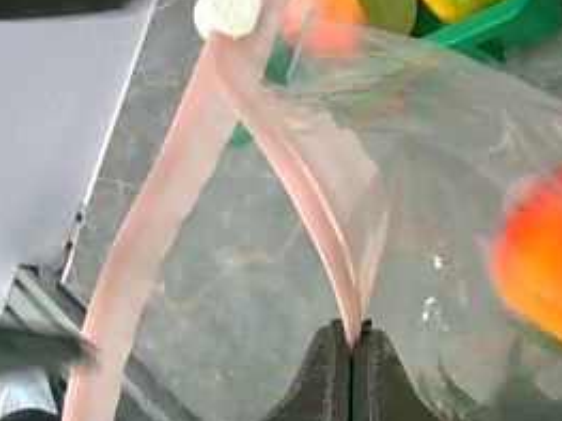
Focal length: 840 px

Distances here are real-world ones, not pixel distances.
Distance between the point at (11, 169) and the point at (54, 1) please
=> 64.1 centimeters
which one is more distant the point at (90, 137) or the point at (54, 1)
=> the point at (90, 137)
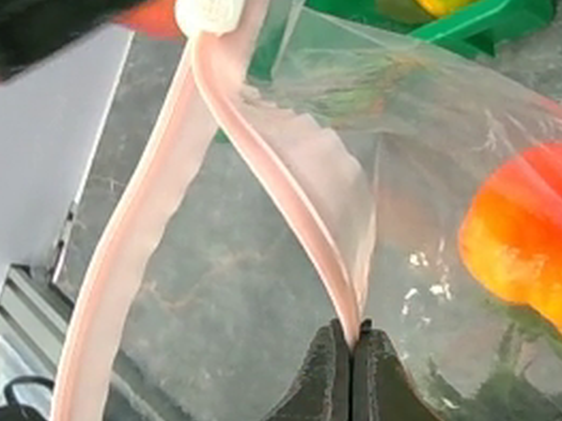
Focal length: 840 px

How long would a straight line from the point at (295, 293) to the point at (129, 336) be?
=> 19.7 centimeters
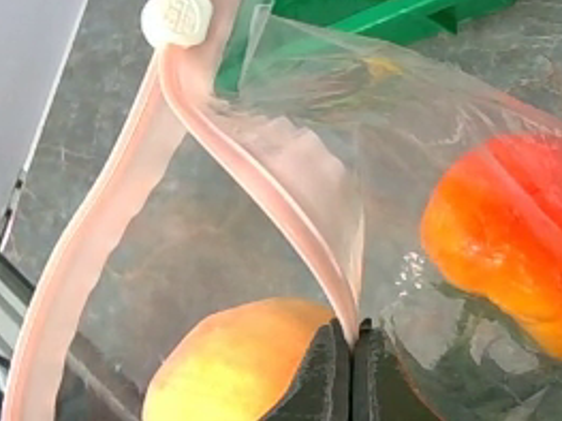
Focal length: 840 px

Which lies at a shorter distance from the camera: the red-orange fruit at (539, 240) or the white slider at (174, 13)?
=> the white slider
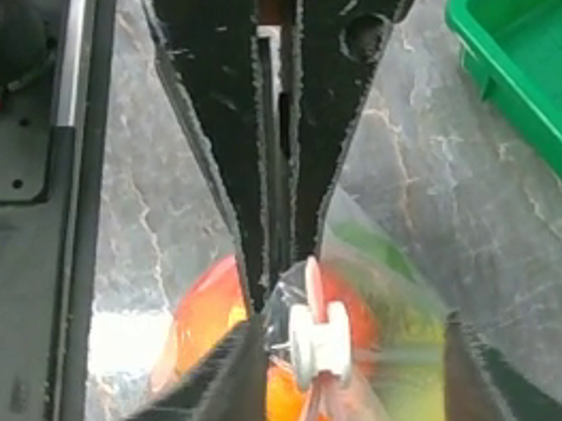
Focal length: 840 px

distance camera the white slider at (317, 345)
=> 15.0 centimeters
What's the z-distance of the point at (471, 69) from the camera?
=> 50.4 centimeters
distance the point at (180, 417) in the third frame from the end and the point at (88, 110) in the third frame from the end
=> 35.9 centimeters
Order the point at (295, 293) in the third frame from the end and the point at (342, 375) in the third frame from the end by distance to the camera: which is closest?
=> the point at (342, 375) in the third frame from the end
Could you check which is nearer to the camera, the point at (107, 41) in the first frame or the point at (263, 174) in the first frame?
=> the point at (263, 174) in the first frame
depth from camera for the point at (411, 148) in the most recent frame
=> 50.7 centimeters
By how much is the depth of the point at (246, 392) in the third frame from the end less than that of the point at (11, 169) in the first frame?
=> 24.6 centimeters
